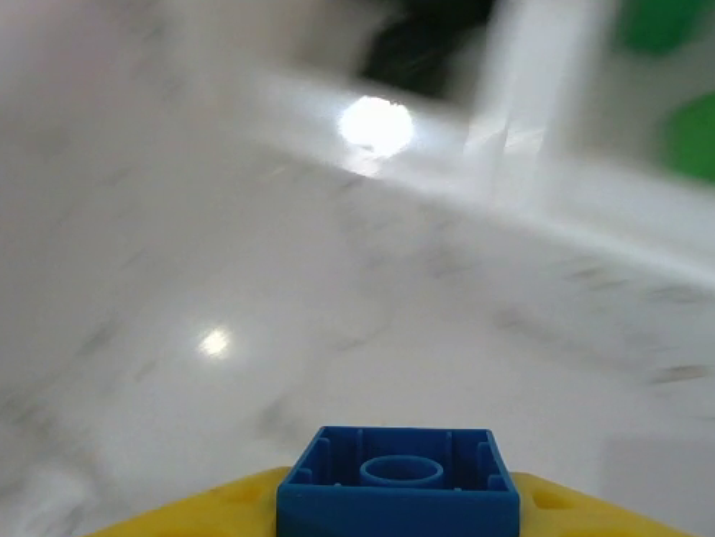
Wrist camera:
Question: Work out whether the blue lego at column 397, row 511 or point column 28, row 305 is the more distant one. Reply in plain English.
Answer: Probably point column 28, row 305.

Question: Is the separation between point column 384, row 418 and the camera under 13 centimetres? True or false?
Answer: false

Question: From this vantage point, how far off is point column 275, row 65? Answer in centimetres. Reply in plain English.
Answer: Somewhere near 25 centimetres.

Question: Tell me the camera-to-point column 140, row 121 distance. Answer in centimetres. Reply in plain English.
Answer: Roughly 26 centimetres.

